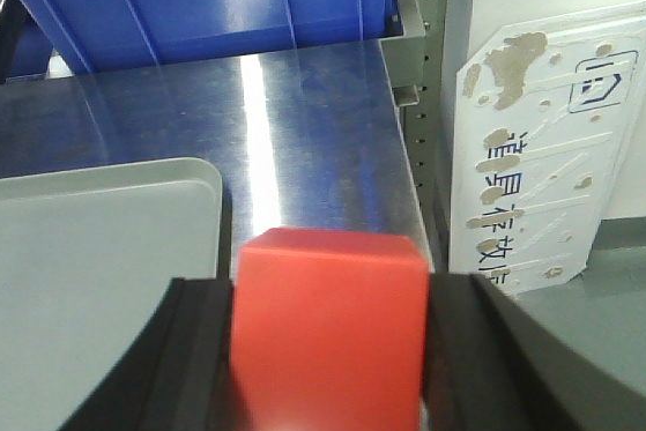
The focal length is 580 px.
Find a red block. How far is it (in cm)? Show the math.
Pixel: (329, 303)
Edge pixels: (232, 333), (423, 347)
Size in the image = sqrt((423 - 232)^2 + (347 - 333)^2) = 192 px
Actual size ≈ 3.2 cm
Distance = focal length * actual size / size in the image = 580 * 3.2 / 192 = 9.7 cm
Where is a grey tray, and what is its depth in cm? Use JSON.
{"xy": [69, 257], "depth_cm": 39.0}
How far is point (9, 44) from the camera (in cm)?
63.0
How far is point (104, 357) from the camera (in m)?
0.341
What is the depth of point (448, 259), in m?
1.082
